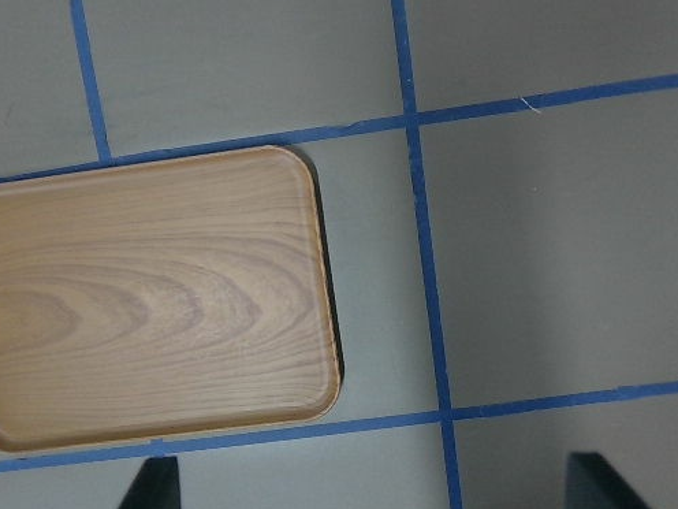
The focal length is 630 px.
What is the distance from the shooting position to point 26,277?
0.512 m

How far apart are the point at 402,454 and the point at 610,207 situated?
26.0 cm

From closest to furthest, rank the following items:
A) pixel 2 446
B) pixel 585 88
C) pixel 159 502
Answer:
1. pixel 159 502
2. pixel 585 88
3. pixel 2 446

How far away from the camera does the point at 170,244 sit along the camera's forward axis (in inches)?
19.95

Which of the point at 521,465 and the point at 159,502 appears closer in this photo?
the point at 159,502

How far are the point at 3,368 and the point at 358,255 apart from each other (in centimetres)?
31.2

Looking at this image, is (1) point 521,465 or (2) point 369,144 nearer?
(2) point 369,144

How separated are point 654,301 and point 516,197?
0.454ft

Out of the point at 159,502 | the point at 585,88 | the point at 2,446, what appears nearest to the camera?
the point at 159,502

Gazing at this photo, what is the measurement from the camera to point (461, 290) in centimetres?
51.1

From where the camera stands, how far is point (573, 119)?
0.489 metres

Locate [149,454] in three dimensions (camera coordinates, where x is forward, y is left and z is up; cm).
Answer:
(53.6, 16.1, -17.0)

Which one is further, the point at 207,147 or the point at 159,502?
the point at 207,147

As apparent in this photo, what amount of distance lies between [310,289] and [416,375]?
112 millimetres

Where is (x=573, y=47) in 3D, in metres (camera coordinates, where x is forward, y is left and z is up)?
(0.481, -0.177, 0.156)

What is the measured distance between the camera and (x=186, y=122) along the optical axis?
0.493 meters

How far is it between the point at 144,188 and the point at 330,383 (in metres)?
0.218

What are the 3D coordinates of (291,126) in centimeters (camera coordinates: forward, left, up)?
(49.3, 3.7, 10.0)

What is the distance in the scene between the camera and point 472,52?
0.483m

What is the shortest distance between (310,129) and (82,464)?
34.3 cm

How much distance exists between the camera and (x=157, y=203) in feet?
1.646

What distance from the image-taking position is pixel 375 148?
0.494 meters

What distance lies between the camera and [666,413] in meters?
0.525
